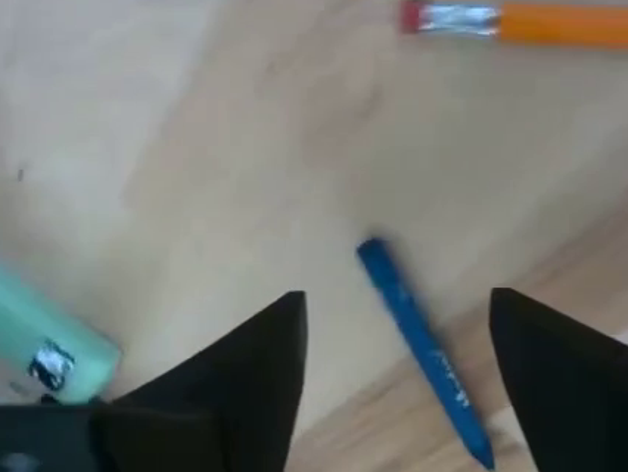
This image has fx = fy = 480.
Quick one: lateral offset from the jaws to the blue crayon seen at x=425, y=348?
Answer: 11 millimetres to the right
Identify whether the end effector should move up or down in the wrist image to point at the blue crayon seen at x=425, y=348.
Answer: Down
Range to the blue crayon seen at x=425, y=348?
Answer: 138 millimetres
